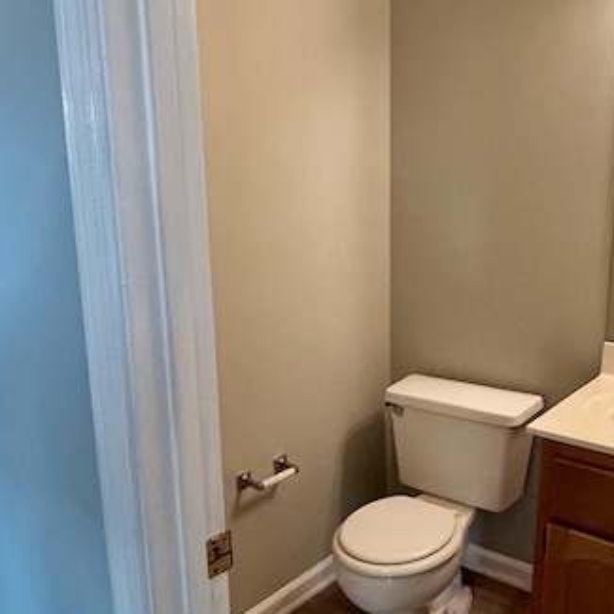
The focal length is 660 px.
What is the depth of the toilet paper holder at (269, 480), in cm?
204.7
